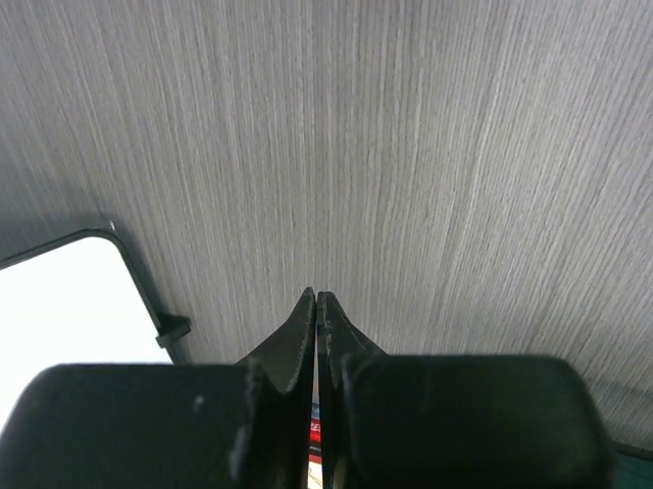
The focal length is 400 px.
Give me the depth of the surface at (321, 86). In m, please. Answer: 0.224 meters
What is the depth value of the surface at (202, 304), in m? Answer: 0.362 meters
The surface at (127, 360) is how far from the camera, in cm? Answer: 35.4 centimeters
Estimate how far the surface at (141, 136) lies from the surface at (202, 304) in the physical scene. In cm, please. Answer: 15.4 centimeters
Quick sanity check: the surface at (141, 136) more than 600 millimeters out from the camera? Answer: No
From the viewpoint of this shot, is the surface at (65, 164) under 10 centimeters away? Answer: No
